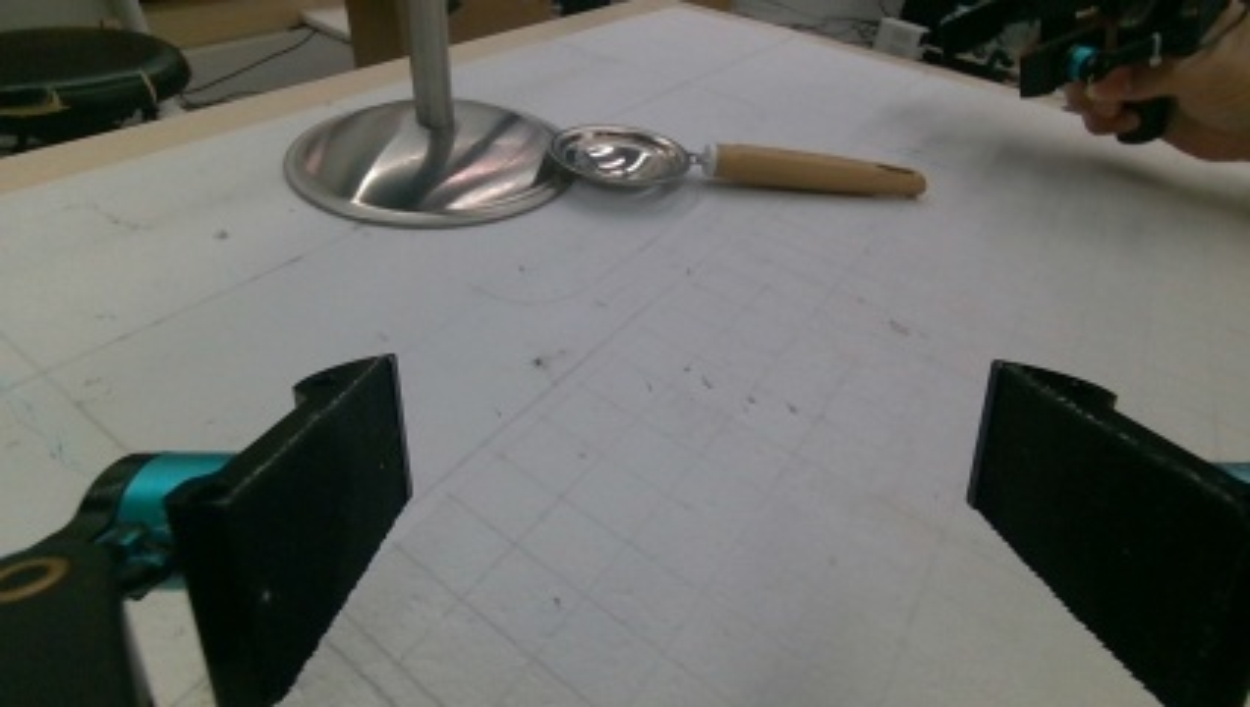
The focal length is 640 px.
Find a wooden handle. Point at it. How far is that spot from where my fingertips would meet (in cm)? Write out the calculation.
Where the fingertips would meet: pixel (683, 389), depth: about 11.2 cm
Wooden handle: pixel (753, 166), depth: about 33.5 cm
Ahead = object depth - fingertip depth = 33.5 - 11.2 = 22.3 cm
Right of the fingertips: about 5.8 cm
Down from the fingertips: about -10.4 cm
Straight-line distance = sqrt(ahead^2 + right^2 + down^2) = sqrt(22.3^2 + 5.8^2 + (-10.4)^2) = 25.3 cm
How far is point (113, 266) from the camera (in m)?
0.242
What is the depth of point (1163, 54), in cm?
32.8
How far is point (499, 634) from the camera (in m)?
0.147
